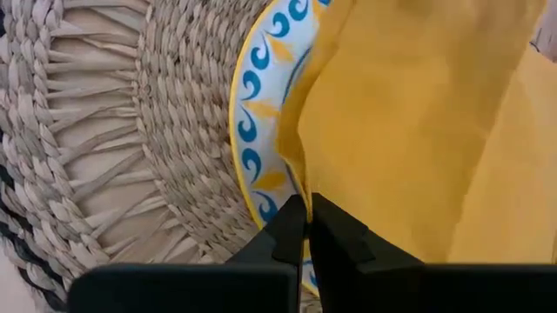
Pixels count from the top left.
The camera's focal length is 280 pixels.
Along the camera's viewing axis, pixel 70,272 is 12.4 centimeters out.
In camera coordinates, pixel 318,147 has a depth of 14.5 centimeters.
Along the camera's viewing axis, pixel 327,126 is 15.1 centimeters out.
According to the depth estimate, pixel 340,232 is 7.3 centimeters from the camera.
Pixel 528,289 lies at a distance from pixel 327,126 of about 12.1 centimeters.
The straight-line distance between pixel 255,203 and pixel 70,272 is 8.7 centimeters.
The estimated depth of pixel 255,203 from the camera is 13.8 centimeters.
